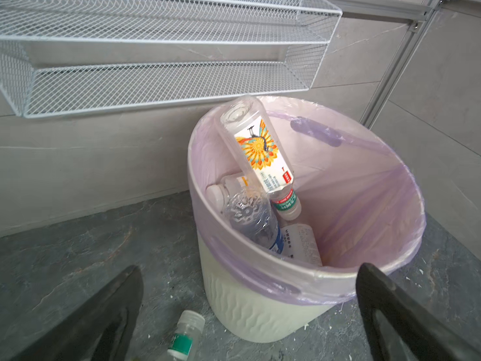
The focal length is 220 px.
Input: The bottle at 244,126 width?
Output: Just about 59 mm.
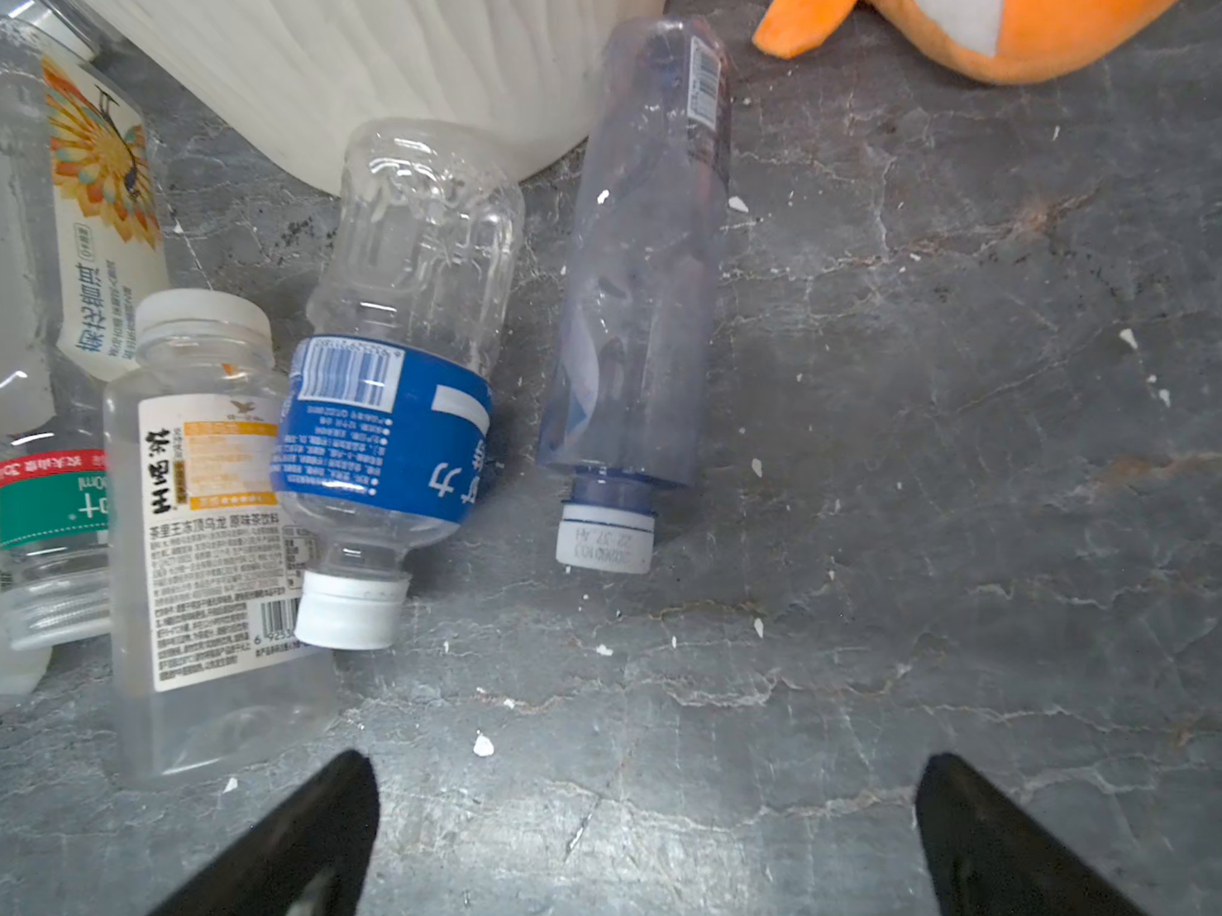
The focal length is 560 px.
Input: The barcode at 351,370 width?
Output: Just about 18 mm.
